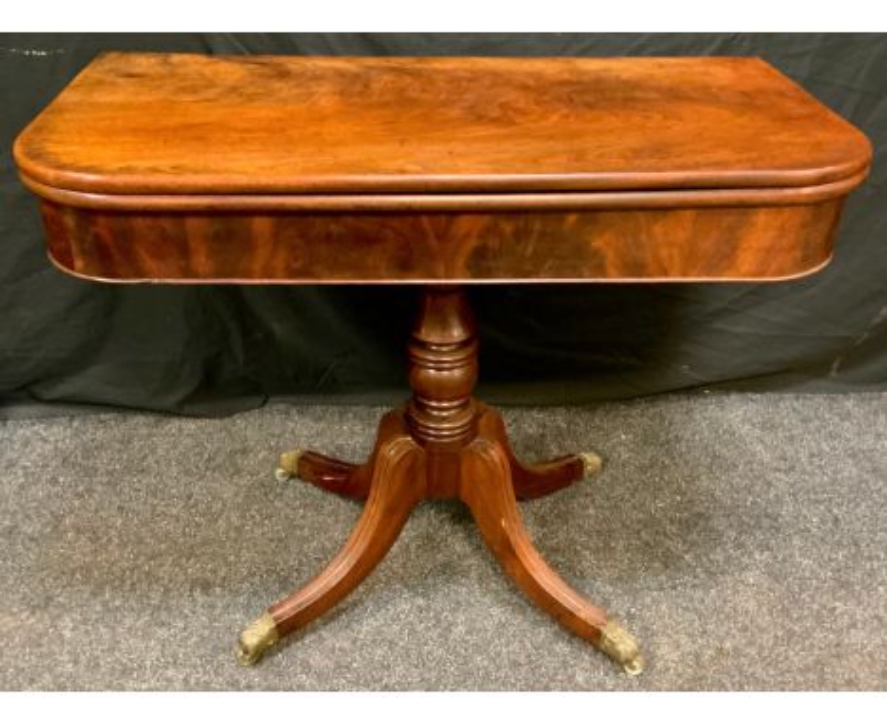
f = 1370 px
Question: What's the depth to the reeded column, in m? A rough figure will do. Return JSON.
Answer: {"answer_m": 1.7}

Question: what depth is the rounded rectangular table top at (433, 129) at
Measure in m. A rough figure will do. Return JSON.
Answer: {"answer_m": 1.4}

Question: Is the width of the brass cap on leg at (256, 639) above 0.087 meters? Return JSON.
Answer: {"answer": false}

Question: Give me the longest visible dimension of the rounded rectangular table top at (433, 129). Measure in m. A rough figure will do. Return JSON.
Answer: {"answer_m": 0.9}

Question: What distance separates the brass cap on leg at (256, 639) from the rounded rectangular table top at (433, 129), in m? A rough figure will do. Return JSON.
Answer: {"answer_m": 0.7}

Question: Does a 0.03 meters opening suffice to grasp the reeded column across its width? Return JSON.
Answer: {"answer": false}

